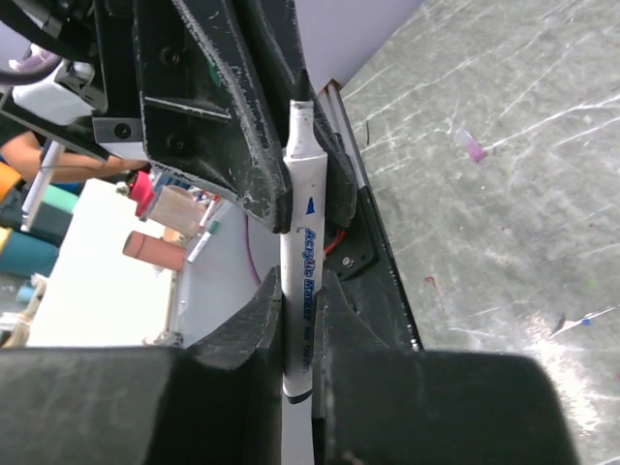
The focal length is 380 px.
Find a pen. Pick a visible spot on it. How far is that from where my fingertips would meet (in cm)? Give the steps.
Where the fingertips would meet: pixel (303, 277), depth ≈ 14.9 cm
Pen: pixel (304, 157), depth ≈ 9.8 cm
Ahead = object depth - fingertip depth = 9.8 - 14.9 = -5.1 cm
Right of the fingertips ≈ 0.2 cm
Down from the fingertips ≈ -3.7 cm
Straight-line distance = √(ahead² + right² + down²) = √((-5.1)² + 0.2² + (-3.7)²) = 6.3 cm
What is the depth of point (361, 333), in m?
0.085
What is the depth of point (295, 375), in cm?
12.2
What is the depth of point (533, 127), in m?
0.350
